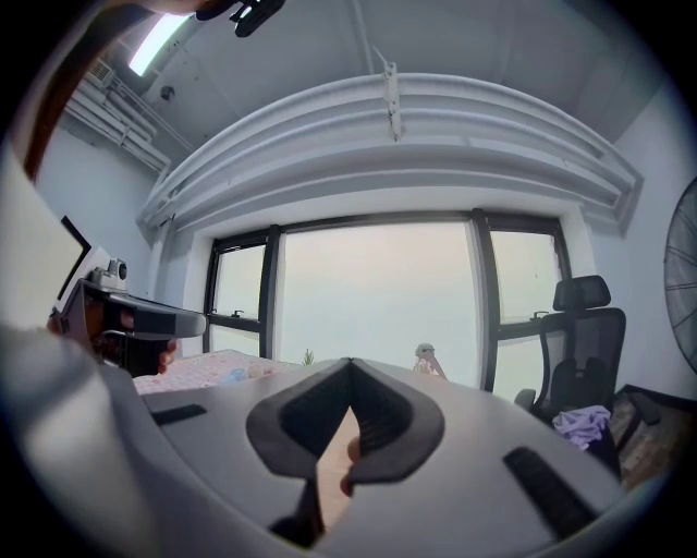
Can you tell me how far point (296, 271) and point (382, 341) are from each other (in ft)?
2.906

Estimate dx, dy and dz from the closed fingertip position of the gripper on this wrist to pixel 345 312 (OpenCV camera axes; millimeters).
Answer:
(-46, 199, 1084)

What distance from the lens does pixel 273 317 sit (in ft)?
4.259

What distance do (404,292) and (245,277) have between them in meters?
1.459

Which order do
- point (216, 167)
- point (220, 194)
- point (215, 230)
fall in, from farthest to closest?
point (215, 230), point (220, 194), point (216, 167)

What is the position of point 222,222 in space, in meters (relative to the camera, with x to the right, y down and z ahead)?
(-1.204, -0.511, 1.239)

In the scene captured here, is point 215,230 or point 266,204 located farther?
point 215,230

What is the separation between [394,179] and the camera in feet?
3.017

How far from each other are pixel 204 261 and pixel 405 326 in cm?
212.6

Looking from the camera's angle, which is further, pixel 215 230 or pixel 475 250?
pixel 215 230

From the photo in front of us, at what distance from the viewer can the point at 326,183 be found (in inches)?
40.36

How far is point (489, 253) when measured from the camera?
960 mm

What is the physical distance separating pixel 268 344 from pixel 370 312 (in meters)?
0.885

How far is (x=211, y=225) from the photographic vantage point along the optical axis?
4.148ft

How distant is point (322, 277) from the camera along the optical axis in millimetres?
1284

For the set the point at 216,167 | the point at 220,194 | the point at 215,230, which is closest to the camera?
the point at 216,167

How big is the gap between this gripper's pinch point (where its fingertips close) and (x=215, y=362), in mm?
1044

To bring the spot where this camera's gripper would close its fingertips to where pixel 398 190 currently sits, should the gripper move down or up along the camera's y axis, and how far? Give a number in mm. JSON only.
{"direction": "up", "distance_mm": 594}

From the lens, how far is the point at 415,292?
110.9cm

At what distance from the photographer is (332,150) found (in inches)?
34.45

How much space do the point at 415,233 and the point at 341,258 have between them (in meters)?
0.607

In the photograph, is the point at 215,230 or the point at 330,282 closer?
the point at 330,282

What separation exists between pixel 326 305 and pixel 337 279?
0.218 meters

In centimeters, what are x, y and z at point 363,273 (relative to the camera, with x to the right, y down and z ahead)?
(7.7, -3.8, 121.8)

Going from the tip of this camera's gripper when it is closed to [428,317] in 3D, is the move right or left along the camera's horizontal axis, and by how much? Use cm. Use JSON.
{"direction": "right", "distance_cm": 52.9}

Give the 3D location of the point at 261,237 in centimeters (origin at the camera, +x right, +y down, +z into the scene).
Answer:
(-86.6, -39.1, 141.7)

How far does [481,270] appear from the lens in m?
0.982
